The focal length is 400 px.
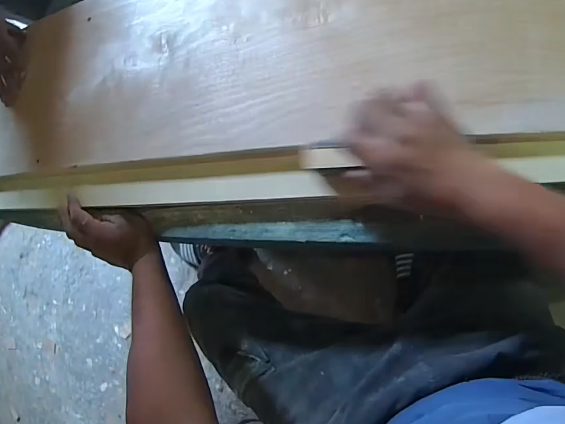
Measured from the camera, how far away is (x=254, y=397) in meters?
0.554

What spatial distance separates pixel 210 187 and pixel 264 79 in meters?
0.137

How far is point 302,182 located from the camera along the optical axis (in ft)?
1.386

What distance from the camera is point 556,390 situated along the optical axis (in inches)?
14.91

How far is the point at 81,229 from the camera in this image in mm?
506

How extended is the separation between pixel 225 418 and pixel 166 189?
0.948m

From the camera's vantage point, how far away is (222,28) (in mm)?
471

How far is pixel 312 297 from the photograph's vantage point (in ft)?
3.572

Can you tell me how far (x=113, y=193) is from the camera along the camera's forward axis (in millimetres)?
504

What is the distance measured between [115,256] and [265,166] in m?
0.260

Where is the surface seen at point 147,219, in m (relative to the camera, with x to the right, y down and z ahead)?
(-0.181, 0.012, 0.514)

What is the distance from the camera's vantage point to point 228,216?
18.91 inches

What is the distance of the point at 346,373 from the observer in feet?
1.664

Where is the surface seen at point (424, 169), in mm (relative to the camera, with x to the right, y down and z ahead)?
(126, -37, 340)

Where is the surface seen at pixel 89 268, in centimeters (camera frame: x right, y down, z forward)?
(-73.4, 21.4, 136.4)
